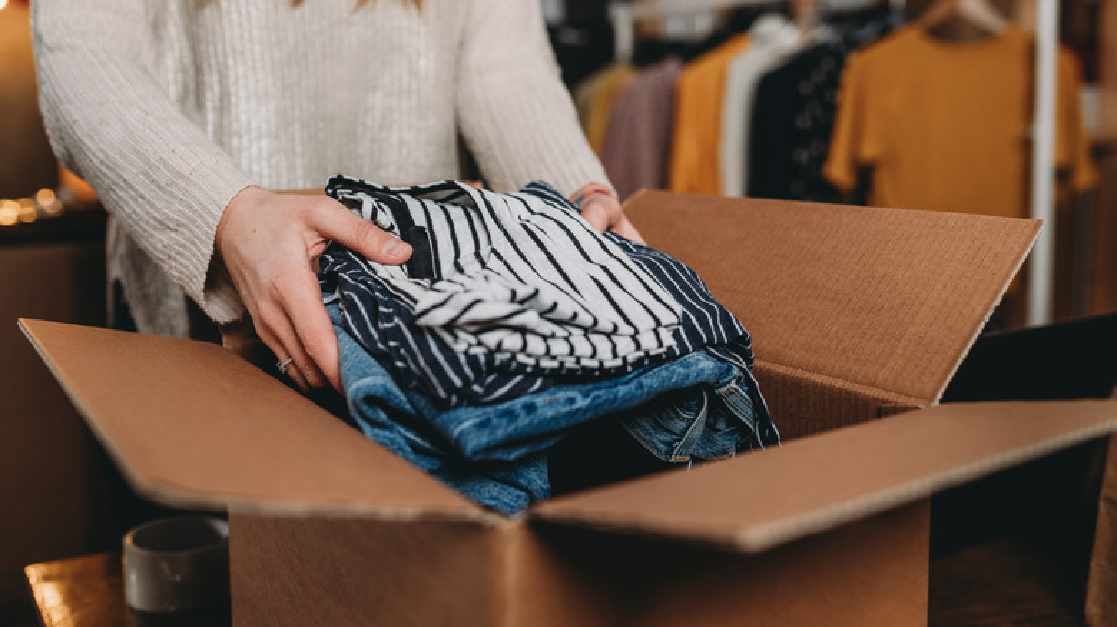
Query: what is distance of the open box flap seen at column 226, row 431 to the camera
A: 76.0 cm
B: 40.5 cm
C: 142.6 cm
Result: A: 76.0 cm
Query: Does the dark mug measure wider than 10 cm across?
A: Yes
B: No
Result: B: No
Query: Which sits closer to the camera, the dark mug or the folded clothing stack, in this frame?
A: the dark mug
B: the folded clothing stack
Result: B: the folded clothing stack
